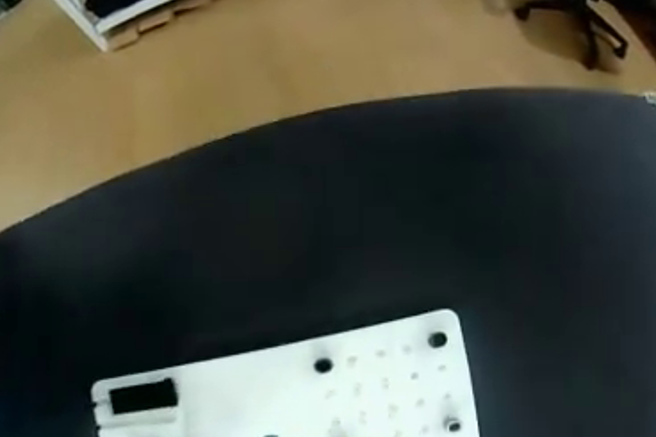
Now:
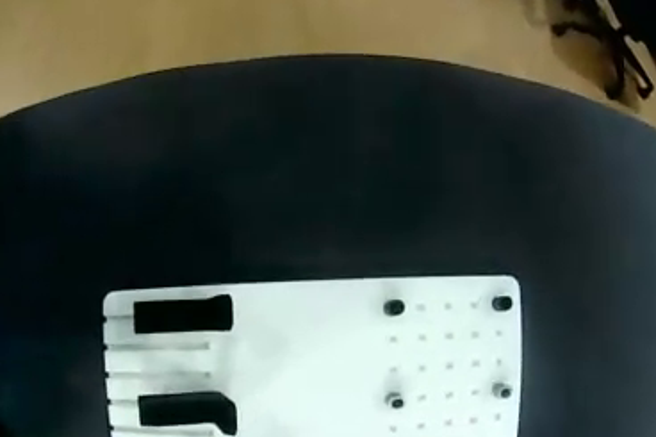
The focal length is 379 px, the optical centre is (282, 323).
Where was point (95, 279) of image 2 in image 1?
[84, 370]
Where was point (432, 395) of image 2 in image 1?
out of view
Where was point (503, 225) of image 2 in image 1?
[433, 259]
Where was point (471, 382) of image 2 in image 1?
[419, 421]
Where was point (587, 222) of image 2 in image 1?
[532, 228]
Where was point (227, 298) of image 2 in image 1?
[174, 380]
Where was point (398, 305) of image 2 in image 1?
[328, 363]
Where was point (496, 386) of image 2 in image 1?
[446, 420]
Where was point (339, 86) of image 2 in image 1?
[257, 163]
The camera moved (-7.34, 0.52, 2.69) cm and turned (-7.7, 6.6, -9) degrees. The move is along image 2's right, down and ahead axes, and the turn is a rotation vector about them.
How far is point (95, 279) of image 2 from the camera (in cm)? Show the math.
Match in image 1: (84, 370)
Lens distortion: too large to triangulate
Estimated depth: about 25.6 cm
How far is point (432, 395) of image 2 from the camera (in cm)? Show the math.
Match in image 1: out of view, so can't triangulate
Estimated depth: about 23.6 cm
